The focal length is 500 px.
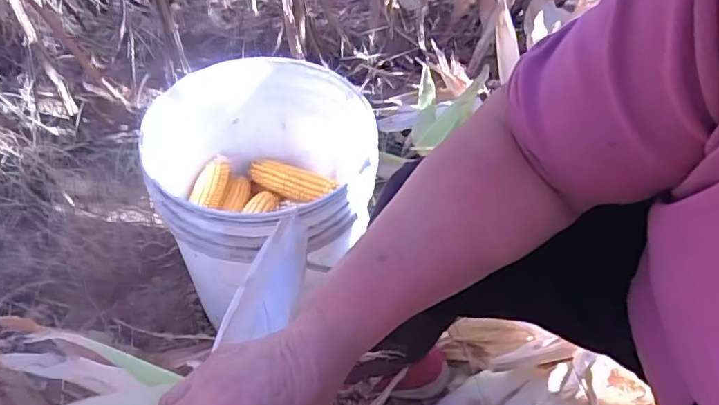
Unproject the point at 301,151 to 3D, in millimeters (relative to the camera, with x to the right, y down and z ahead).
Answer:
(-101, -87, 851)

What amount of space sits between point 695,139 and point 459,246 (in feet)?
0.469

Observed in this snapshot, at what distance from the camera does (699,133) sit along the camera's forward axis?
0.821ft

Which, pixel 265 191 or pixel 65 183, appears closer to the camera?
pixel 265 191

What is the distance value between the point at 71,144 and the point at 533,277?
113.6cm

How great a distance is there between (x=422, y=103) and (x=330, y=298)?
0.893 metres

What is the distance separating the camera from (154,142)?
0.735m

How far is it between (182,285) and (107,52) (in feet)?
2.646

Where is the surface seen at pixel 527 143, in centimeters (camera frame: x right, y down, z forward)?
(10.7, -3.9, 34.4)

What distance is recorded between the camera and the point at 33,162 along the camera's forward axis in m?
0.992

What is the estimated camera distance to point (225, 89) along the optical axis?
0.725 m

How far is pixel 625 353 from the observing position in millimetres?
480

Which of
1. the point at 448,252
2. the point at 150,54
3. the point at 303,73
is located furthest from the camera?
the point at 150,54

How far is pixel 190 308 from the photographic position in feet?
2.794

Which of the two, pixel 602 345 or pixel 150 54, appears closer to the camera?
pixel 602 345

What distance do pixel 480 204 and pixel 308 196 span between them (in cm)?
45.7

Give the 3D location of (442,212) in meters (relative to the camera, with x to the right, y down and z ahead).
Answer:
(0.055, 0.007, 0.356)

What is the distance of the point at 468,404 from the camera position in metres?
0.707

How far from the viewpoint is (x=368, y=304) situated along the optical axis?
1.103 ft

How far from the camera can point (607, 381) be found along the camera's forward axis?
735 mm

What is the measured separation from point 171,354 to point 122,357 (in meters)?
0.413

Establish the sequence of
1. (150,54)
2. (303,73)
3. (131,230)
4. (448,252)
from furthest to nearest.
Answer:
1. (150,54)
2. (131,230)
3. (303,73)
4. (448,252)
